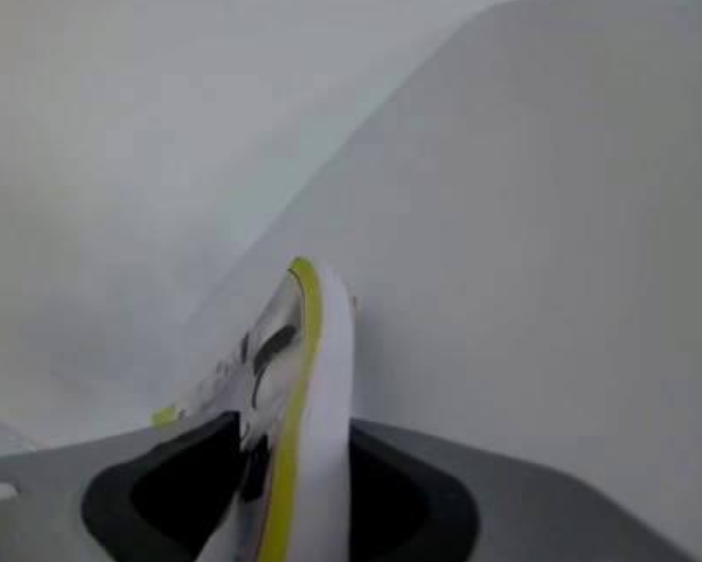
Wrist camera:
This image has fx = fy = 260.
distance camera to point [311, 91] = 27.8cm
camera depth of point [139, 98] = 22.3cm
point [276, 99] depth (from camera) = 27.5cm
measured depth of point [316, 94] = 28.3cm
viewer distance to point [318, 73] = 26.8cm
